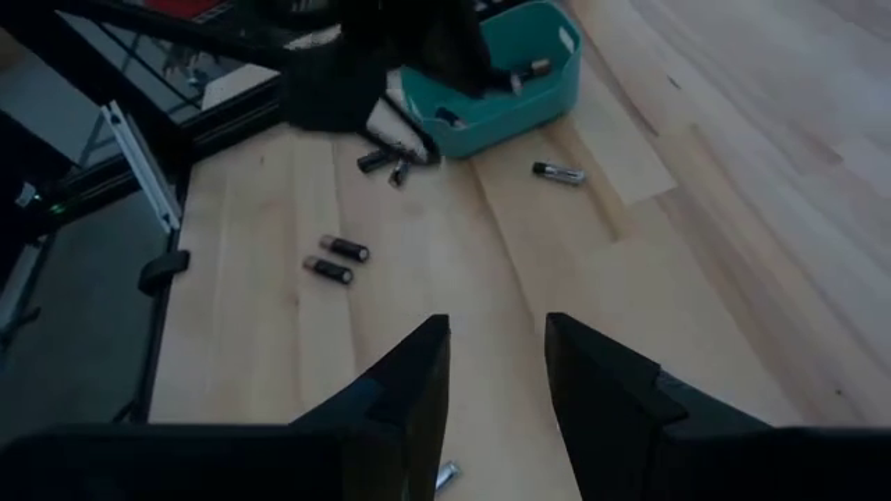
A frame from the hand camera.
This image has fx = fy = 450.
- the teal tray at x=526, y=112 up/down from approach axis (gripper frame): 3.3cm up
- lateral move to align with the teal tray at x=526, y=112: 5.5cm to the right
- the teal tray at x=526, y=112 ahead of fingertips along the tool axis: 30.7cm
